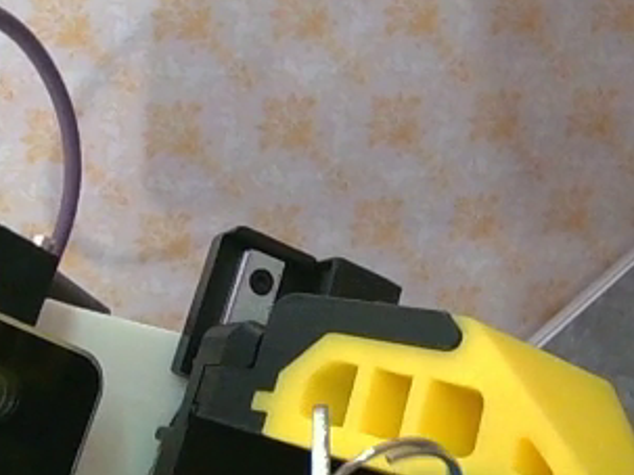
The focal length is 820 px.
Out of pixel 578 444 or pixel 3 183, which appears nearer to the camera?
pixel 578 444

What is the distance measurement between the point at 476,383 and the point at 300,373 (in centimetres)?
3.4

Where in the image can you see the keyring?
[402,450]

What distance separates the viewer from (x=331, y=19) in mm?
672

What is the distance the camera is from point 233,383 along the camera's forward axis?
0.502 feet

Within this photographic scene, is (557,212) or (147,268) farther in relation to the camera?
(557,212)

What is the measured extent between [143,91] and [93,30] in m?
0.059

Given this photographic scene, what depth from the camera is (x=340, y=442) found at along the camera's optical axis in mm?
131

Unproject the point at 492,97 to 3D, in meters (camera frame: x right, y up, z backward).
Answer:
(0.155, 0.123, -0.722)

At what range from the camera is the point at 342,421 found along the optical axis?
0.456 ft

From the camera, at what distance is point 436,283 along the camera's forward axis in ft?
2.545

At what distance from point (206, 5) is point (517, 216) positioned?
13.45 inches

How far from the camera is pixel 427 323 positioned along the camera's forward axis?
0.430 feet

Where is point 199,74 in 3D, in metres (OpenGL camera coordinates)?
(-0.094, 0.131, -0.665)

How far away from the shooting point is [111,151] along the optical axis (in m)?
0.672

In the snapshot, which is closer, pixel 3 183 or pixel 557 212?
pixel 3 183

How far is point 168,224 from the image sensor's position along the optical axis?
702 millimetres

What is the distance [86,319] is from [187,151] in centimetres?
53.2
